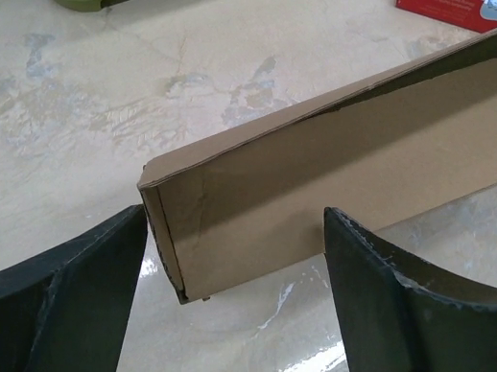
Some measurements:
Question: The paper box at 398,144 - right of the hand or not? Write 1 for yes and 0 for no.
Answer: 1

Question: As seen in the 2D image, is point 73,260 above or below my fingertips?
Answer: below

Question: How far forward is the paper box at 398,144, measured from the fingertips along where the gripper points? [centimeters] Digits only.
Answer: 4.3

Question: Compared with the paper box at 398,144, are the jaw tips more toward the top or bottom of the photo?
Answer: bottom

